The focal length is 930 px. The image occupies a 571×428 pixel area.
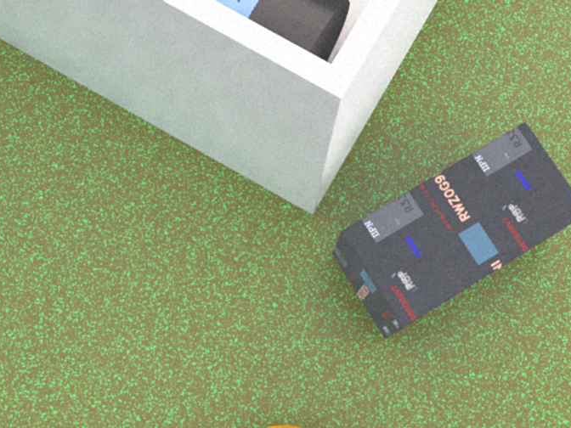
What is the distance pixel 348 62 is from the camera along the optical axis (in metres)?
0.377

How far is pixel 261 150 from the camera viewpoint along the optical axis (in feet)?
1.686

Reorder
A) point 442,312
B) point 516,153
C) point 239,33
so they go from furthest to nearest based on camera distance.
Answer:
1. point 442,312
2. point 516,153
3. point 239,33

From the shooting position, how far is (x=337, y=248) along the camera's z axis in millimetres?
552

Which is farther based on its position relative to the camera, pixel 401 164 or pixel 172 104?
pixel 401 164

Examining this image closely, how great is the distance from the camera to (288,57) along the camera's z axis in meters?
0.377

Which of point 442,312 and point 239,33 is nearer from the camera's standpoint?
point 239,33

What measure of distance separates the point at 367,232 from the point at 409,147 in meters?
0.108

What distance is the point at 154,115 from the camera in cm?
57.3

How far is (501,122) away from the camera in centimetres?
60.4

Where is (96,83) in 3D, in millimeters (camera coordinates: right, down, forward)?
(-118, -81, 579)

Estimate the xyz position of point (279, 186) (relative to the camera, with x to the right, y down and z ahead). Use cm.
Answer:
(-0.4, -1.7, 56.7)

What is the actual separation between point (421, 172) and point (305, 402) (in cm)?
16.4

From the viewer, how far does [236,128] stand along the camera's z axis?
0.500 meters

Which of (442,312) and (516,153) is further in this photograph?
(442,312)

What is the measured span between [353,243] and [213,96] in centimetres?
11.4

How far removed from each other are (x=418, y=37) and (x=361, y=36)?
0.812 ft

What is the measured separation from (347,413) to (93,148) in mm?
231

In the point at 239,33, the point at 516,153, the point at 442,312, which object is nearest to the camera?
the point at 239,33

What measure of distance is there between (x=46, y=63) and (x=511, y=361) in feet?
1.152

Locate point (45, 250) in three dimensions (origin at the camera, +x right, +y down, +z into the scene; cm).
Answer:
(-15.0, 2.3, 57.9)

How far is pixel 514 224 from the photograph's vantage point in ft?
1.689

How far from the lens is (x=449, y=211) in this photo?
1.692 feet
